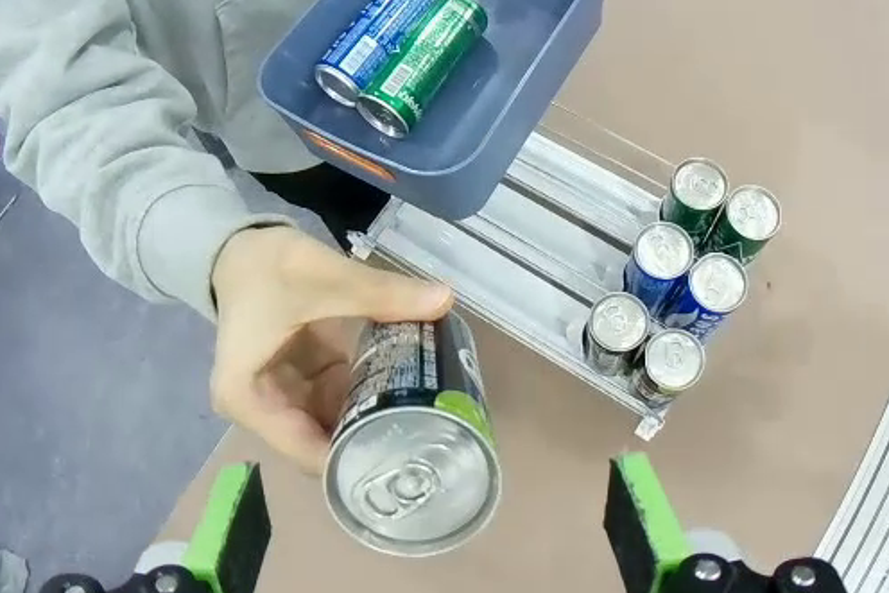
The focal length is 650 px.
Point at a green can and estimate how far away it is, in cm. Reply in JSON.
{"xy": [393, 103], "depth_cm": 48.7}
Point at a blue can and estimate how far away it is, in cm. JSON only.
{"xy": [660, 260], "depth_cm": 51.9}
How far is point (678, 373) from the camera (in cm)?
50.4
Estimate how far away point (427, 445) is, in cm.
19.7
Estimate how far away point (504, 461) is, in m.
0.624
